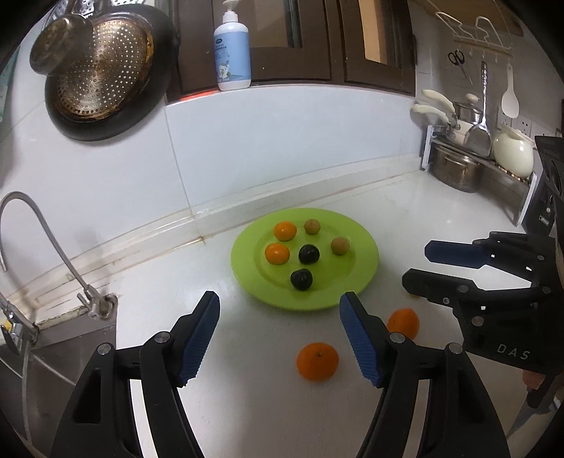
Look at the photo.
Find an orange and give the pixel.
(x=317, y=361)
What distance separates pixel (x=440, y=250) from the camera, in centimetres?
14.0
Estimate depth: pixel (x=283, y=223). Use centimetres.
34.8
Where along the depth axis is the green plate, counting from the camera, in centimetres?
29.6
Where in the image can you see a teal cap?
No teal cap visible.
